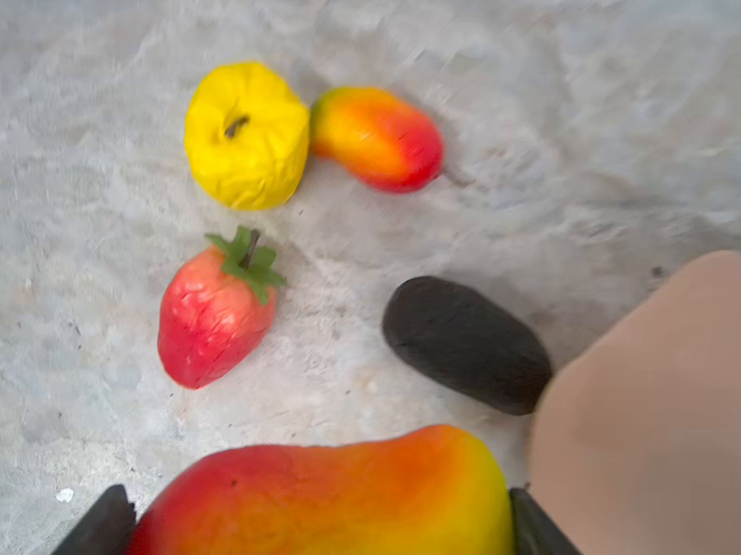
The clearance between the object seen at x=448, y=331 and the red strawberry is 56 mm.
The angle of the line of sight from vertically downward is 9°.
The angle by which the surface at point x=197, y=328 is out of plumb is 61°.
